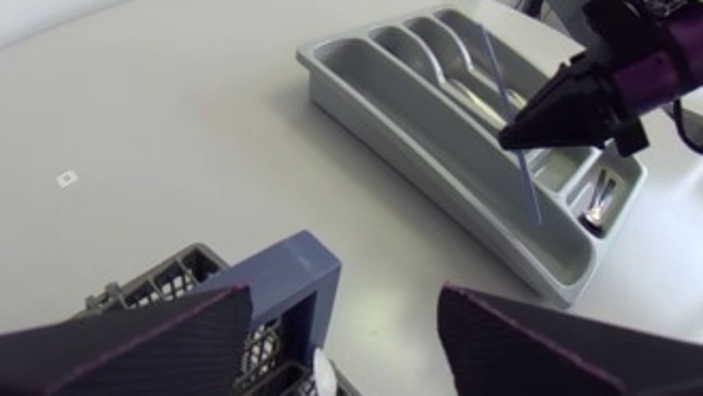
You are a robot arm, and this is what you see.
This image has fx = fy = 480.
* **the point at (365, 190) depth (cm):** 44.8
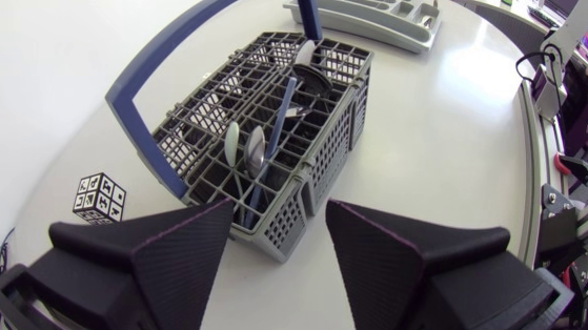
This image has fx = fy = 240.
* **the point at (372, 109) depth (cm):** 33.6
